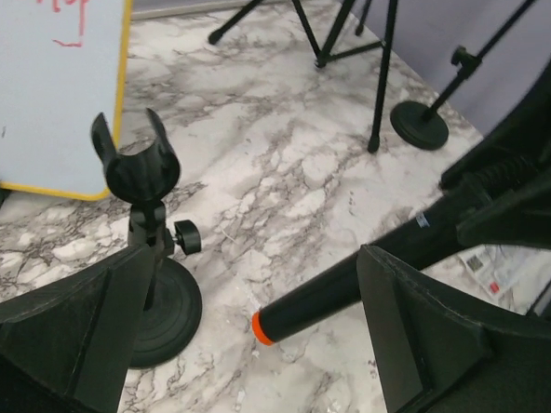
**Which is the more faraway one, the spot at pixel (x=266, y=396) or the round-based mic holder at pixel (x=143, y=178)? Return JSON.**
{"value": "spot at pixel (x=266, y=396)"}

**Is the spot at pixel (x=222, y=63) further back in the scene than the spot at pixel (x=261, y=242)? Return JSON.**
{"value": true}

**Tell me how far into the scene the spot at pixel (x=84, y=356) sits, measured from the camera. Give it in meters. Return JSON.**
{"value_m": 0.094}

**Measure the straight-line distance from the spot at pixel (x=543, y=89) to the round-based mic holder at pixel (x=143, y=178). Give it in meters. Return JSON.**
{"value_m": 0.245}

